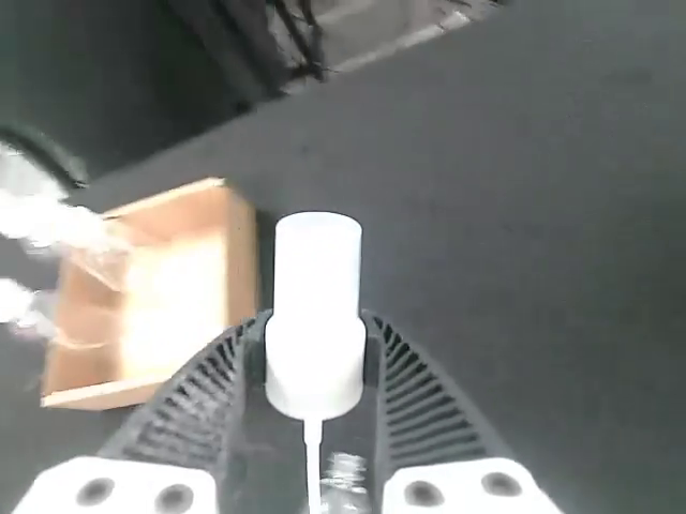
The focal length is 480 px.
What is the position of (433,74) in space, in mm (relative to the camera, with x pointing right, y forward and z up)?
(65, 385, 145)

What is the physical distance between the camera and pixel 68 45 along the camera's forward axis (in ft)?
1.925

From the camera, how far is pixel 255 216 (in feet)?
1.329

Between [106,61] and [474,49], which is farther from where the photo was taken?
[106,61]

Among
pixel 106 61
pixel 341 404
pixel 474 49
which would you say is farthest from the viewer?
pixel 106 61

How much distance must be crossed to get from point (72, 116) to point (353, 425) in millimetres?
587

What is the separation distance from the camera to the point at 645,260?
286 mm

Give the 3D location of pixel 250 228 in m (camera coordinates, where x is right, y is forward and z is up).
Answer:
(-0.083, 0.395, 0.023)

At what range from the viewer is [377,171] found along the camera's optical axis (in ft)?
1.223

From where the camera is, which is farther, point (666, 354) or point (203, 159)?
point (203, 159)

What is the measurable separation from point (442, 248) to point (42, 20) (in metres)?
0.541

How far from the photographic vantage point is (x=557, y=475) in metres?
0.262

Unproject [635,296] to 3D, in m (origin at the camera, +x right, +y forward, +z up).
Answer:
(0.164, 0.282, -0.023)

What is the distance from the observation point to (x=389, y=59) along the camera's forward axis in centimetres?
40.8

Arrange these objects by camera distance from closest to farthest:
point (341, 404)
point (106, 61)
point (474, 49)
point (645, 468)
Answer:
1. point (341, 404)
2. point (645, 468)
3. point (474, 49)
4. point (106, 61)

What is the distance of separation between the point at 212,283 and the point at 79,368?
0.391 ft

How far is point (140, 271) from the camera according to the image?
16.77 inches

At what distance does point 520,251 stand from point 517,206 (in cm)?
3.3

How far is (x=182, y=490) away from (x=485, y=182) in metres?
0.301

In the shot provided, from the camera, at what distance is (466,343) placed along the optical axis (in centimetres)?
30.4

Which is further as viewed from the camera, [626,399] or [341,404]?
[626,399]

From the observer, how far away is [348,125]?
0.399 meters

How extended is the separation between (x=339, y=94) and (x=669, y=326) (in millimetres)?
296
